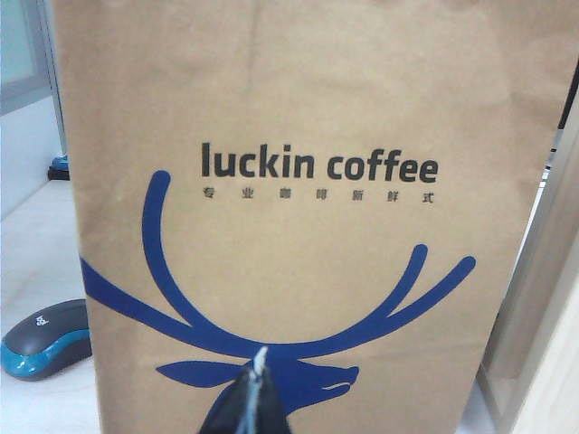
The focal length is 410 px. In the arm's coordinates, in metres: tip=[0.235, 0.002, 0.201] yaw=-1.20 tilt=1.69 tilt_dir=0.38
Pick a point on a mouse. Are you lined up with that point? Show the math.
Mouse: pixel (45, 339)
Where the gripper would land if lowered vertically: below the image
Error right in the image ≈ -0.177 m
Error up in the image ≈ 0.188 m
Image right, in the arm's axes = (cos(yaw), sin(yaw)) = (cos(-1.20), sin(-1.20)) = (0.362, -0.932)
Image up, in the arm's axes = (-sin(yaw), cos(yaw)) = (0.932, 0.362)
Move = error right × image right + error up × image up = -0.177 × (0.362, -0.932) + 0.188 × (0.932, 0.362) = (0.111, 0.233) m
New position = tip + move = (0.235, 0.002) + (0.111, 0.233) = (0.346, 0.235) m
Distance to move = √(0.111² + 0.233²) = 0.258 m
Lined up (within 0.02 m)? 0.258 ≥ 0.02, so no
